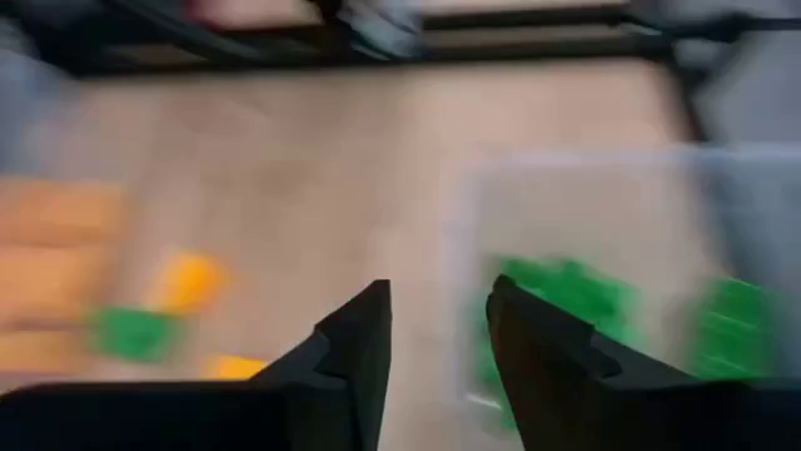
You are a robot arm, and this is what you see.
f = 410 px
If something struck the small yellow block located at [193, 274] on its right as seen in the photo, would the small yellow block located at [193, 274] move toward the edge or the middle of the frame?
The edge.
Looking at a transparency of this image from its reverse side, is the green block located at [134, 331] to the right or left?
Right.
